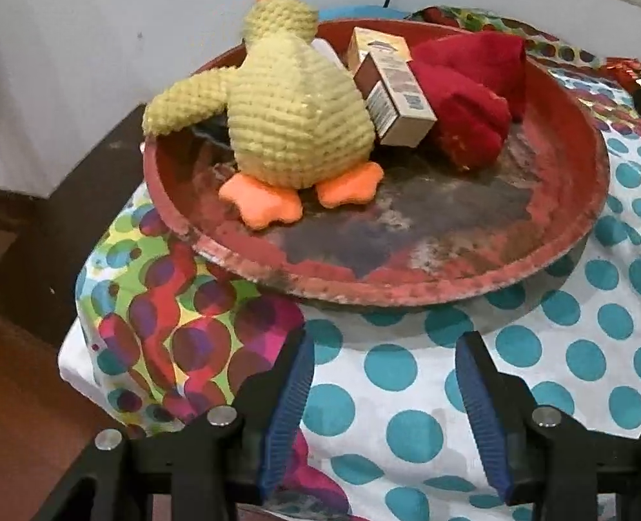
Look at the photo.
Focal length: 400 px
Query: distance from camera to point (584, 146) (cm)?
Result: I'd estimate 22.8 cm.
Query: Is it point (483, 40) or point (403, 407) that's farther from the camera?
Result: The farther one is point (483, 40).
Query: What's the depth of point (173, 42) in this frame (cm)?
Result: 58.8 cm.
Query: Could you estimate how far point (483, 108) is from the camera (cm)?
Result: Estimated at 21.2 cm.
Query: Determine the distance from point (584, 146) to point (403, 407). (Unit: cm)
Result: They're about 21.9 cm apart.
